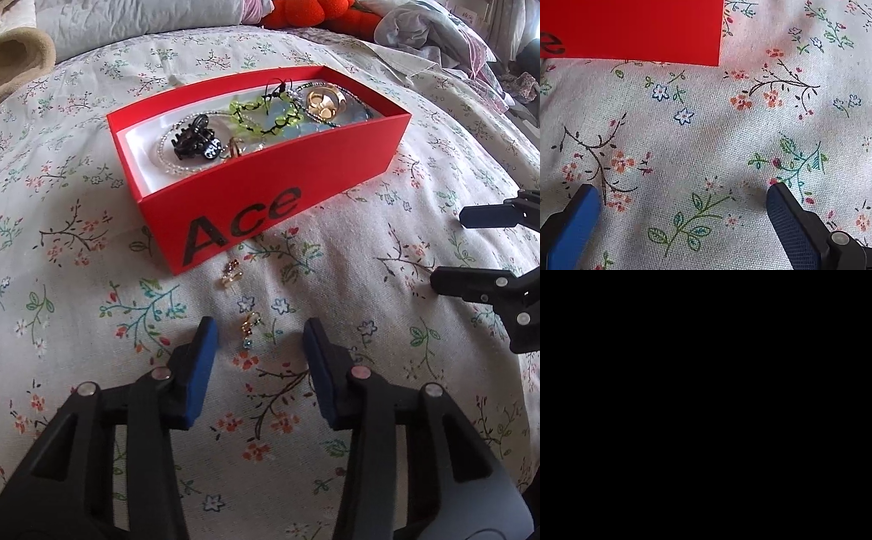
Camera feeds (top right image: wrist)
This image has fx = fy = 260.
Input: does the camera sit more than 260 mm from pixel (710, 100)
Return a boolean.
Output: False
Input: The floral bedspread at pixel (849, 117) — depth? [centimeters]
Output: 14.2 cm or so.
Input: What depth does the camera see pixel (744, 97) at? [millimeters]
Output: I'd estimate 140 mm.
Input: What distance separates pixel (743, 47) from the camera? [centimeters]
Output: Close to 15.8 cm.
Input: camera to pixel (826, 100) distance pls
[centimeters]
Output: Looks like 14.7 cm.
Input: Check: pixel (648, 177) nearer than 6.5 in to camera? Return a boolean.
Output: True
